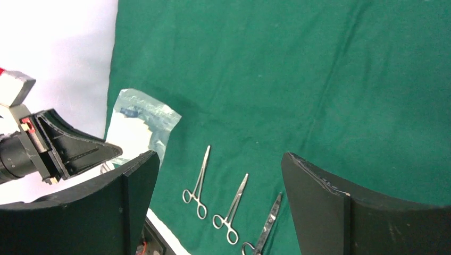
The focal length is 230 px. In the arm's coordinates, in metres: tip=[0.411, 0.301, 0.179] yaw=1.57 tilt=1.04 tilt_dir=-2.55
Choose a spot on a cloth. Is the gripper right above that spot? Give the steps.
Cloth: at (310, 78)
Spot straight below the gripper: (317, 134)
Error right in the image ≈ -0.009 m
Error up in the image ≈ 0.066 m
Image right, in the arm's axes = (cos(yaw), sin(yaw)) = (cos(1.57), sin(1.57)) = (0.001, 1.000)
Image up, in the arm's axes = (-sin(yaw), cos(yaw)) = (-1.000, 0.001)
Move = error right × image right + error up × image up = -0.009 × (0.001, 1.000) + 0.066 × (-1.000, 0.001) = (-0.066, -0.009) m
Goal = tip + move = (0.411, 0.301) + (-0.066, -0.009) = (0.345, 0.292) m
Length of the move = √((-0.066)² + (-0.009)²) = 0.067 m
Lined up (within 0.02 m)? 0.067 ≥ 0.02, so no
